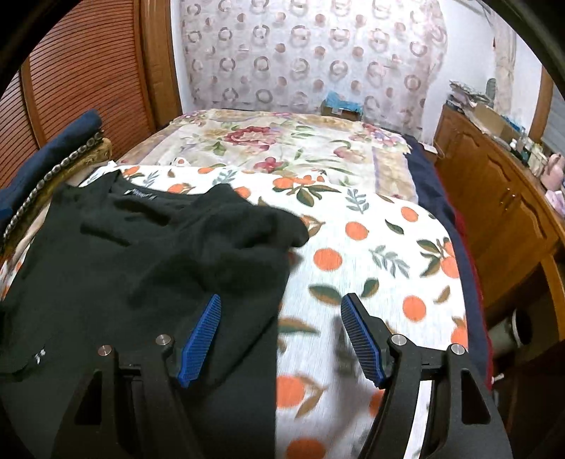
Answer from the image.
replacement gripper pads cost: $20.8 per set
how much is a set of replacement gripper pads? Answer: A set of replacement gripper pads costs $20.8.
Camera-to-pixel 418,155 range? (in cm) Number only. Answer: 84.0
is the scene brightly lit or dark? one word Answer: Bright
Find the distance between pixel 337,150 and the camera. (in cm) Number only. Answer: 78.8
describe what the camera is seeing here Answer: A gripper with blue-lined fingers is over a bed with a fruit-print sheet and a dark crumpled cloth, with a curtain behind and a wooden cabinet on the right.
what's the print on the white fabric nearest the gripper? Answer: It has orange fruits with green and brown leaves on a white background.
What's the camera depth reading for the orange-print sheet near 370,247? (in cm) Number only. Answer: 15.2
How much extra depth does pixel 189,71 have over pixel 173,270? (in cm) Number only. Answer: 135.3
